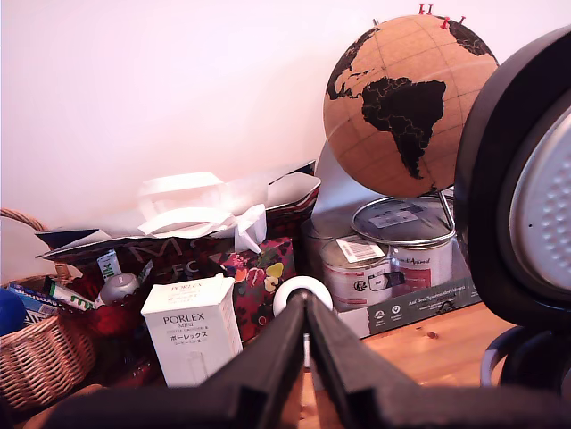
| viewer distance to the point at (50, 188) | 0.64 m. |
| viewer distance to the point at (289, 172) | 0.56 m. |
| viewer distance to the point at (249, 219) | 0.47 m. |
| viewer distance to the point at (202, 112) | 0.63 m. |
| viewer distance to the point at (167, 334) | 0.39 m. |
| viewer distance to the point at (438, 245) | 0.49 m. |
